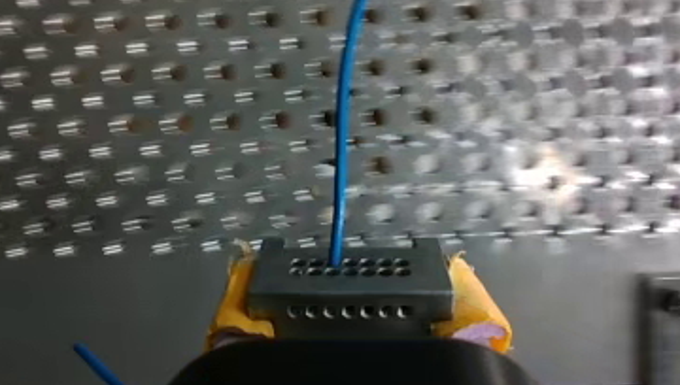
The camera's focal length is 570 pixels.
Find the depth of point (216, 40). Round it. Tell me briefly.
Answer: About 23 cm.
Find the distance between point (665, 80) and the camera. Round it. Tell me briefly.
Answer: Looks like 23 cm.
Point (356, 242) — depth? Round it. Tell me briefly.
Answer: It's roughly 24 cm from the lens.
Find the depth of point (136, 276). Round it. Tell me briefly.
Answer: Close to 23 cm.
